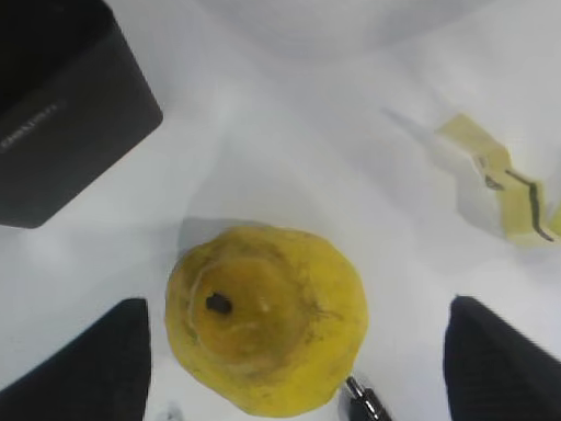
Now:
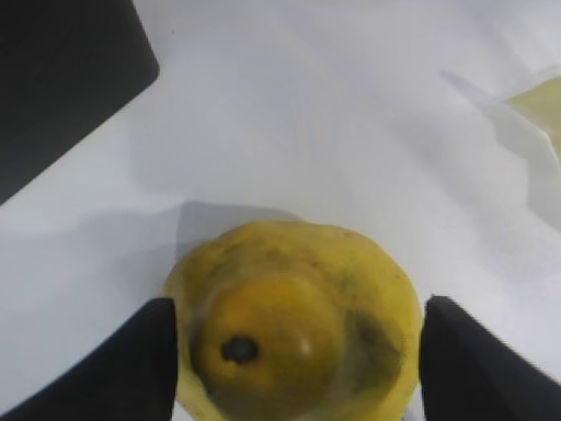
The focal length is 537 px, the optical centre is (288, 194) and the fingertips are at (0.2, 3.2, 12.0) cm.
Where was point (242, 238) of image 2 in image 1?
[225, 238]
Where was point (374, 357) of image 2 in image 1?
[320, 319]
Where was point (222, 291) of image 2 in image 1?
[207, 270]
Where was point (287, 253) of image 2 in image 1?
[257, 247]
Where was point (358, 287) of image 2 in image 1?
[310, 270]
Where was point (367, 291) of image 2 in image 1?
[317, 273]
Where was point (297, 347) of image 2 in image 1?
[259, 307]
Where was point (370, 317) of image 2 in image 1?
[318, 291]
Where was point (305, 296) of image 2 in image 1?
[266, 272]
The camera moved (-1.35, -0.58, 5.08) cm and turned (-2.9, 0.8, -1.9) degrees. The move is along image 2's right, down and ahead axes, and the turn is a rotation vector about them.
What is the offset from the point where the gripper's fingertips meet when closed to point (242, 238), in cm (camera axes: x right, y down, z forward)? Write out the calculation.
Match in image 1: (225, 238)
Lens distortion: small
Without the rotation = (225, 238) rotated by (2.9, -0.8, 1.9) degrees = (217, 209)
Parallax in y = 209 − 238 = -29 px
Pixels from centre = 209 − 194 = 15 px
Depth = (focal length × move down − pixels from centre × move ahead) / parallax = (537 × (-0.58) − 15 × 5.08) / (-29) = (-311.46 − 76.2) / (-29) = -387.66 / (-29) = 13.4 cm
Right of the camera = (x − centre x) × depth / focal length = (242 − 288) × 13.4 / 537 = -1.1 cm
Down from the camera = (y − centre y) × depth / focal length = (238 − 194) × 13.4 / 537 = 1.1 cm
From the fingertips = (right, down, depth) − fingertips = (-1.1, 1.1, 13.4) − (0.2, 3.2, 12.0) = (-1.3, -2.1, 1.4) cm
Between the fingers? no
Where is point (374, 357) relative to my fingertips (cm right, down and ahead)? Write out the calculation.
Match in image 1: (320, 319)
Lens distortion: small
Without the rotation = (320, 319) rotated by (2.9, -0.8, 1.9) degrees = (309, 291)
Parallax in y = 291 − 357 = -66 px
Pixels from centre = 291 − 194 = 97 px
Depth = (focal length × move down − pixels from centre × move ahead) / parallax = (537 × (-0.58) − 97 × 5.08) / (-66) = (-311.46 − 492.76) / (-66) = -804.22 / (-66) = 12.2 cm
Right of the camera = (x − centre x) × depth / focal length = (374 − 288) × 12.2 / 537 = 2.0 cm
Down from the camera = (y − centre y) × depth / focal length = (357 − 194) × 12.2 / 537 = 3.7 cm
From the fingertips = (right, down, depth) − fingertips = (2.0, 3.7, 12.2) − (0.2, 3.2, 12.0) = (1.8, 0.5, 0.2) cm
Between the fingers? yes
